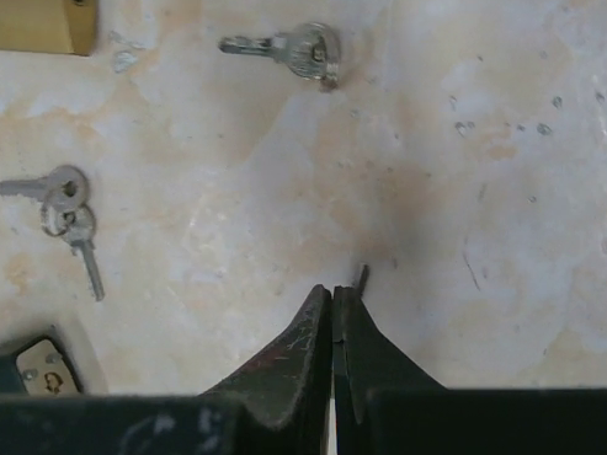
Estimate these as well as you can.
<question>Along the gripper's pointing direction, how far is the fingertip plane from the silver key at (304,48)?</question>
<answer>5.0 cm.</answer>
